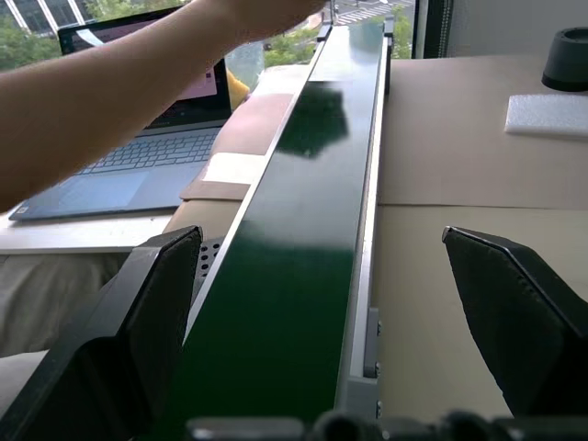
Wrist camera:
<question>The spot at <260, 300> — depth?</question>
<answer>About 18.1 centimetres.</answer>
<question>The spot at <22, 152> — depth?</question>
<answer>About 20.8 centimetres.</answer>
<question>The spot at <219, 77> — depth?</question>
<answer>About 56.8 centimetres.</answer>
